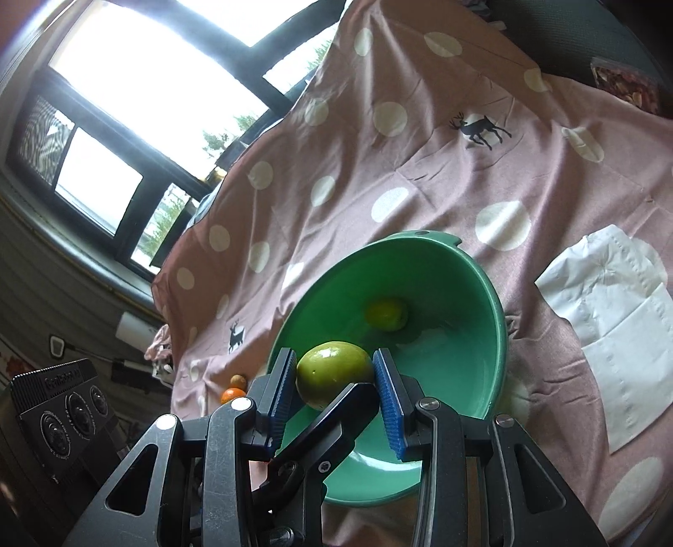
> Out of the surface at <474, 326> and the surface at <253, 197>, which one is the farther away?
surface at <253, 197>
> Depth check: which is nearer the camera, the surface at <141, 337> or the surface at <257, 257>?
surface at <257, 257>
> Checking: how far is the surface at <427, 162> from my camera right now (cm)? Number only.
35.3
> distance camera the surface at <227, 237>
Answer in cm. Number only.
61.3
> Estimate the camera's range to the surface at <326, 249>. Answer in cm. Number only.
41.3
